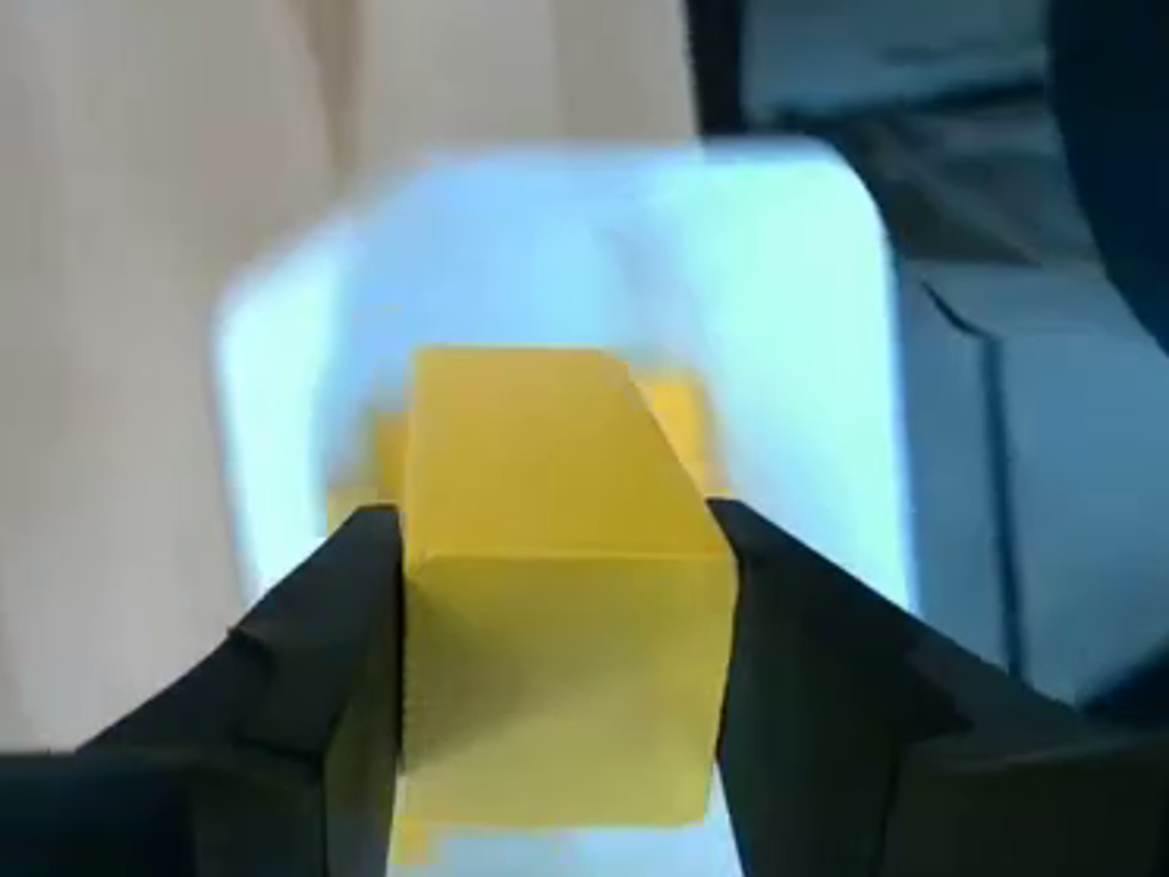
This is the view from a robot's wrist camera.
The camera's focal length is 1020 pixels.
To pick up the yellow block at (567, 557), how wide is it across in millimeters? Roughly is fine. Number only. 29
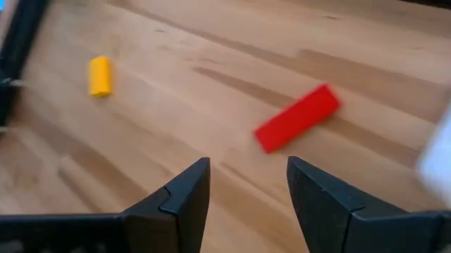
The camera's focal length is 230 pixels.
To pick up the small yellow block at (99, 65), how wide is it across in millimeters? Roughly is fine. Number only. 35
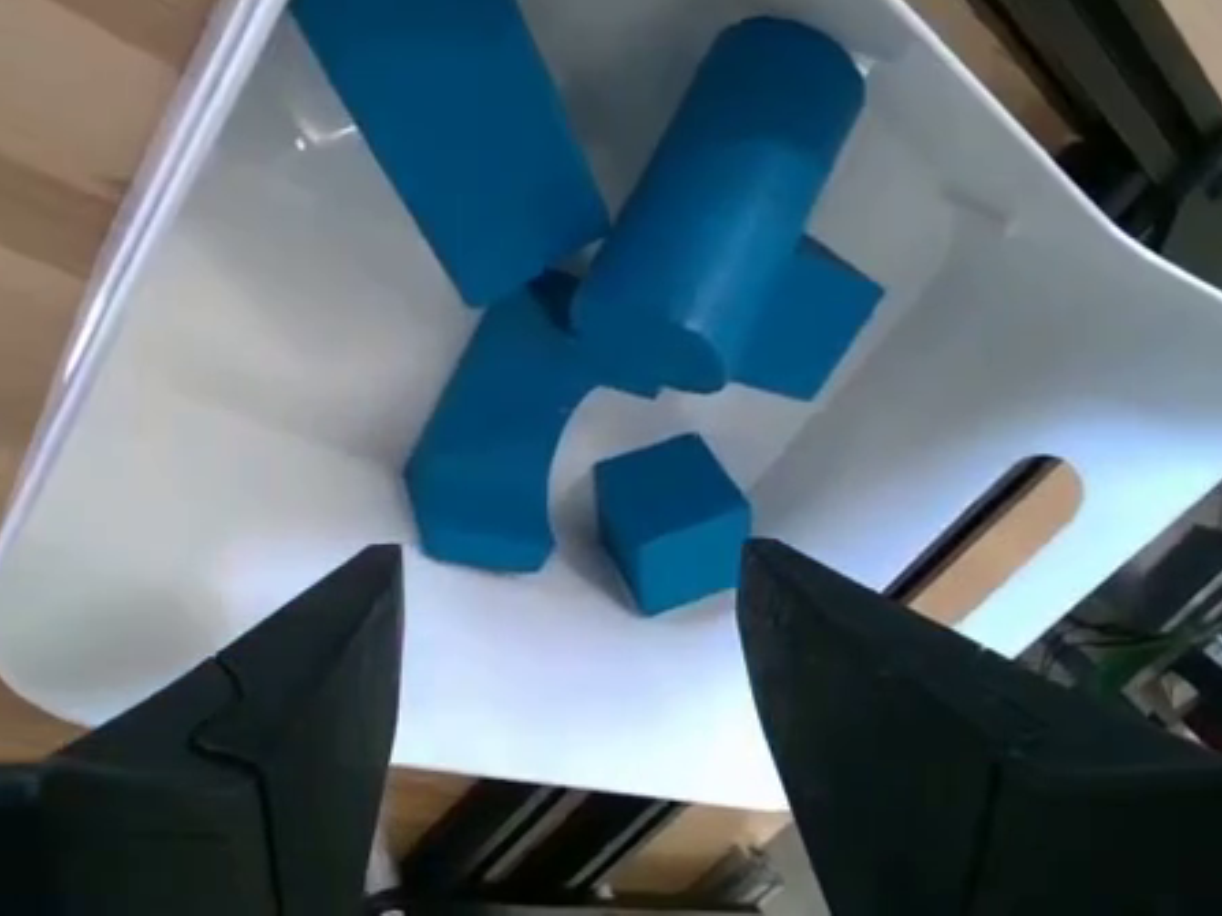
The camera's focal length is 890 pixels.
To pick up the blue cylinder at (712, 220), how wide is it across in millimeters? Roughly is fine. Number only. 28
